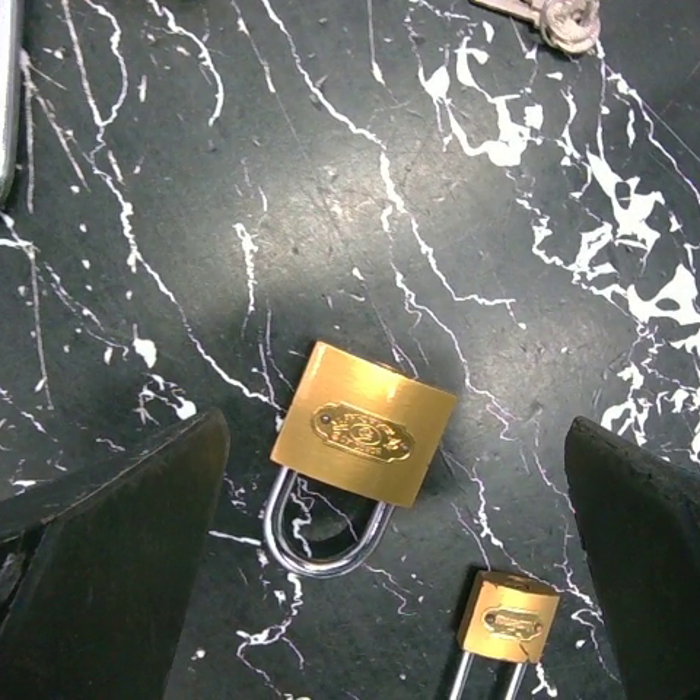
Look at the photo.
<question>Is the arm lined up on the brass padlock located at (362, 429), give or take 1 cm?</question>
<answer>Nope</answer>
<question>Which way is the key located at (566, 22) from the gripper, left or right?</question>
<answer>Right</answer>
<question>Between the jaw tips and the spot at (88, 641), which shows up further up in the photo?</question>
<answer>The jaw tips</answer>
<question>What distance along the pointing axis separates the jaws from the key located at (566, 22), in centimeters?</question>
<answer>Approx. 11.9 cm</answer>
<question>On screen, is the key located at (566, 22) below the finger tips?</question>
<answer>Nope</answer>
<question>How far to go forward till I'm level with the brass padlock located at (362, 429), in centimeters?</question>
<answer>Approx. 1.1 cm</answer>
